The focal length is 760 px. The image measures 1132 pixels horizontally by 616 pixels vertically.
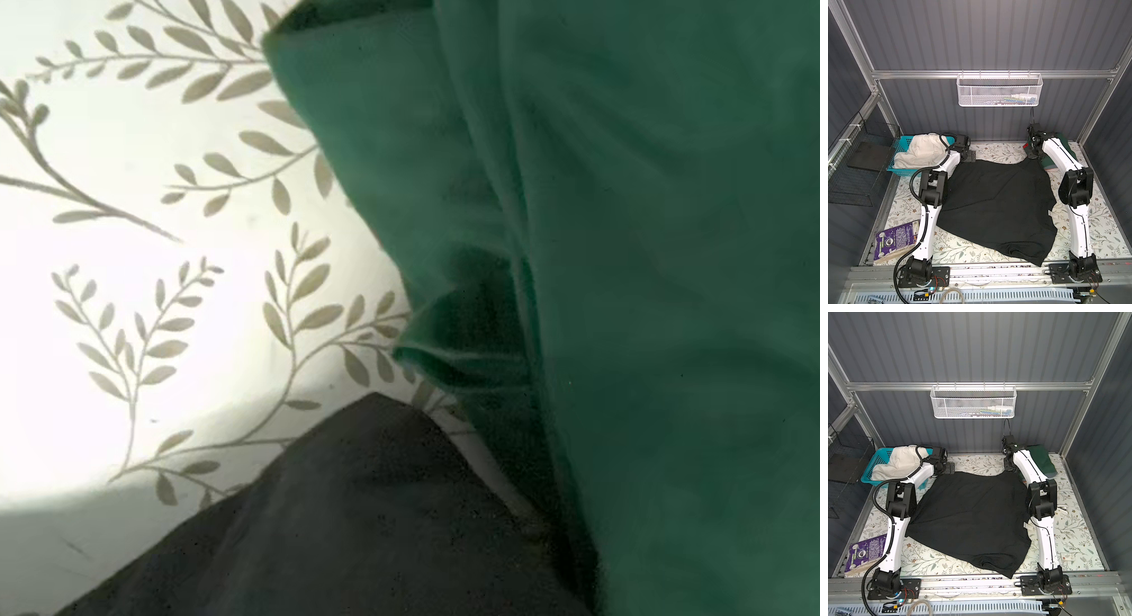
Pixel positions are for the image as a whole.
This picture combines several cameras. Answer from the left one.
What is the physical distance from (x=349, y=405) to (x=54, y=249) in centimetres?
7.1

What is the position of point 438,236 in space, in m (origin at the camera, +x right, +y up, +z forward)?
(0.007, 0.012, 0.153)

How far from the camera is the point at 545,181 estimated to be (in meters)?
0.13

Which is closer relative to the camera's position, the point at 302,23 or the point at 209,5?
the point at 302,23

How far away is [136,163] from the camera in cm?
20.3

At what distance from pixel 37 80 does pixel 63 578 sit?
4.11 inches

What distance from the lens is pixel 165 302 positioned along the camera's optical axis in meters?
0.20

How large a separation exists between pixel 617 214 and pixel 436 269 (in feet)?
0.14

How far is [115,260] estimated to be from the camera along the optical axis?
0.20 m

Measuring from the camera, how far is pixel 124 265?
201mm

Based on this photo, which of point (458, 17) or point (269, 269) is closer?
point (458, 17)

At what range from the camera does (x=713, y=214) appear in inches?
4.77

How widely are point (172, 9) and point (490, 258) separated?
0.10 m

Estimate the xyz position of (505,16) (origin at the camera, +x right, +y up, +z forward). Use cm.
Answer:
(1.6, 4.2, 12.4)

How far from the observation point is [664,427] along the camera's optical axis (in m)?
0.12

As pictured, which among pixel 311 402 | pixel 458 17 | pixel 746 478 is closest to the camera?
pixel 746 478

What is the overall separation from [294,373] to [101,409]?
0.04 meters

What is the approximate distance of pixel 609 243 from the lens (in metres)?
0.12

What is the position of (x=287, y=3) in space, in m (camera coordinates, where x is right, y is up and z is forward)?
(-0.025, 0.066, 0.205)

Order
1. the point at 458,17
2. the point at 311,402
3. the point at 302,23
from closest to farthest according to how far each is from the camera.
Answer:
the point at 458,17
the point at 302,23
the point at 311,402

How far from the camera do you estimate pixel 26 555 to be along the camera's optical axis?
0.644 feet

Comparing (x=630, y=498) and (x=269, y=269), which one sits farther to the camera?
(x=269, y=269)

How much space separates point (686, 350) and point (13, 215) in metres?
0.15
